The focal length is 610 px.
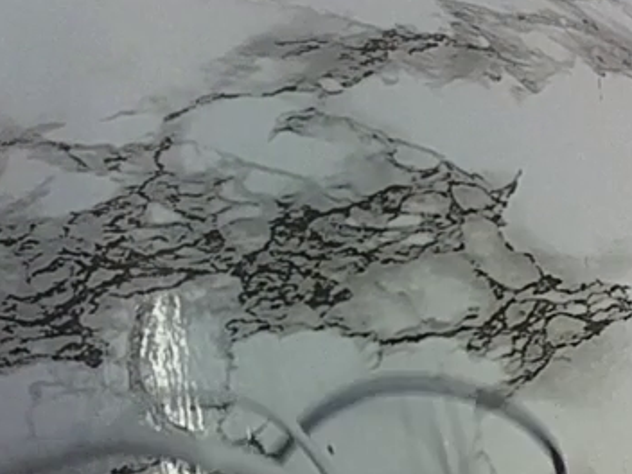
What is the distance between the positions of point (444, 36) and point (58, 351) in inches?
5.76

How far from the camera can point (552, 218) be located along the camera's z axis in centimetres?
16.7

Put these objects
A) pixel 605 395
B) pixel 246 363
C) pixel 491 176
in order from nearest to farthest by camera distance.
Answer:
pixel 246 363
pixel 605 395
pixel 491 176

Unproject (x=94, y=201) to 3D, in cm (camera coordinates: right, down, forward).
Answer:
(-4.7, -0.8, 12.4)

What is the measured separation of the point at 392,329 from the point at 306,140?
0.051 metres

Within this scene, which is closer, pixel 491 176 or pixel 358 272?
pixel 358 272

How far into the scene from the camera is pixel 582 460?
0.134 m

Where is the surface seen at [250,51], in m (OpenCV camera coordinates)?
(-0.018, -0.049, 0.156)

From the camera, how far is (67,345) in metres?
0.109

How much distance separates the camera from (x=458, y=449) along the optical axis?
0.125 meters

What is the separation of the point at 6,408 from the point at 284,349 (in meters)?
0.057

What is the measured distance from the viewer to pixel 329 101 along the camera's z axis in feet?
0.516

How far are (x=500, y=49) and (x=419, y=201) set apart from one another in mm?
78

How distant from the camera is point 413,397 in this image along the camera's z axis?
0.419 ft

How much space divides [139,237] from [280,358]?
0.127 feet

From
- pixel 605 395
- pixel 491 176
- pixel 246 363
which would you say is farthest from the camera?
pixel 491 176

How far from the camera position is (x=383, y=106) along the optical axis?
0.534ft

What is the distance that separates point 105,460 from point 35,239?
0.046 m

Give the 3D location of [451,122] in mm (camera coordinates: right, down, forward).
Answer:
(38, -33, 169)

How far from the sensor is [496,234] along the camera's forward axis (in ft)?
0.514

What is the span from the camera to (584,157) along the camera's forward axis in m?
0.186

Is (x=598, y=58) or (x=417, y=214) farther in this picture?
(x=598, y=58)

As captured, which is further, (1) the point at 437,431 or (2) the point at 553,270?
(2) the point at 553,270
